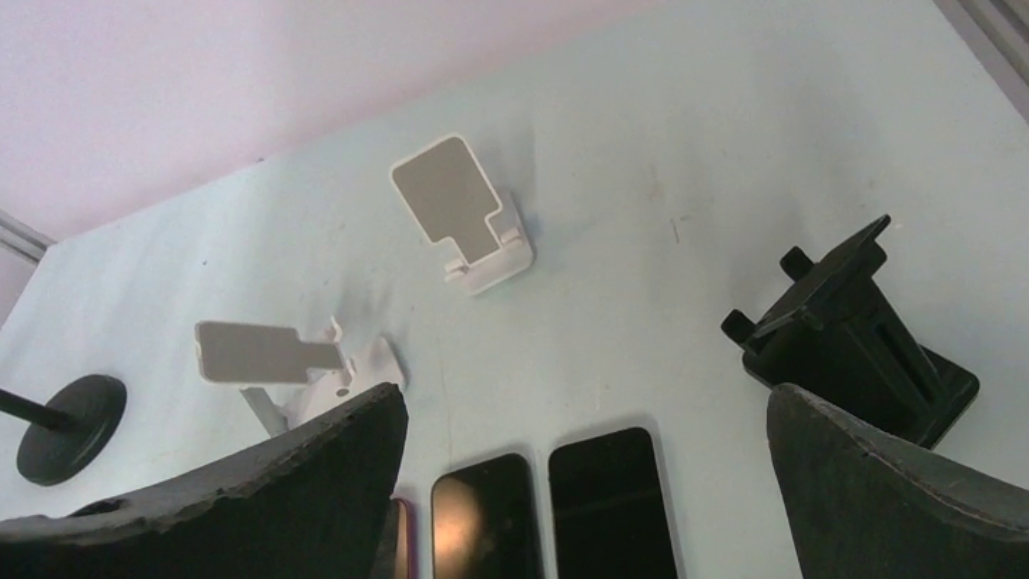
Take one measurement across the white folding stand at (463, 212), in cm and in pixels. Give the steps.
Actual span ≈ 11.4 cm
Edge pixels: (428, 147), (501, 279)
Span in the image = √((501 - 428)² + (279 - 147)²) = 151 px
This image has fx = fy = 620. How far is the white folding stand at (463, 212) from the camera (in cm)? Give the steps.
Distance = focal length × actual span / span in the image = 620 × 11.4 / 151 = 46.8 cm
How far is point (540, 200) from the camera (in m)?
0.54
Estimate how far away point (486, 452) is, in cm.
42.0
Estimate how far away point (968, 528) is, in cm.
7.0
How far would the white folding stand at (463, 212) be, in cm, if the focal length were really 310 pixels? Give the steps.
Distance = focal length × actual span / span in the image = 310 × 11.4 / 151 = 23.4 cm
